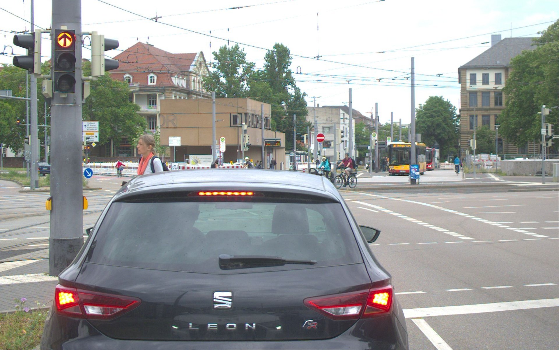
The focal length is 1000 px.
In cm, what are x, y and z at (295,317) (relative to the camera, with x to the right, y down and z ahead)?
(7, 60, 415)

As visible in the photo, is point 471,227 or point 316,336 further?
point 471,227

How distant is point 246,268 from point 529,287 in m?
8.98

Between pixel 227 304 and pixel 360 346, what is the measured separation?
61 centimetres

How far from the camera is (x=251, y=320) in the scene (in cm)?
421

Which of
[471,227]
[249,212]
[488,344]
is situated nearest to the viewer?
[249,212]

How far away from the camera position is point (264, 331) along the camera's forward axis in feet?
13.7

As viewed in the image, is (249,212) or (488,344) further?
(488,344)

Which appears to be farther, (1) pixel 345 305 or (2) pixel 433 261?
(2) pixel 433 261

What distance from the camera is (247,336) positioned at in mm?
4146

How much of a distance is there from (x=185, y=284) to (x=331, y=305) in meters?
0.64

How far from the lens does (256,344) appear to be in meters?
4.15

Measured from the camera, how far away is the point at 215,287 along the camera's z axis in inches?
166

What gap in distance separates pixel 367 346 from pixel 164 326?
881mm

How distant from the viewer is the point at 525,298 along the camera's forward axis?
11.4m

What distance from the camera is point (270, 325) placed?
13.8 ft

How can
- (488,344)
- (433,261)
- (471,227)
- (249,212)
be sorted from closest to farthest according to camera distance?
(249,212) → (488,344) → (433,261) → (471,227)

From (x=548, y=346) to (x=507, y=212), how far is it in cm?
2140

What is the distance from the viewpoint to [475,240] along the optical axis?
67.1 feet

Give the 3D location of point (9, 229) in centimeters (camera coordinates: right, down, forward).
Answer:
(-629, 134, 2343)

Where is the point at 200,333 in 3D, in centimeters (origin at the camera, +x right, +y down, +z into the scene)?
(-33, 68, 420)

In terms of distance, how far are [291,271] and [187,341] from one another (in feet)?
1.74

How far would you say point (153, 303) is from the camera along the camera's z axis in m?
4.20
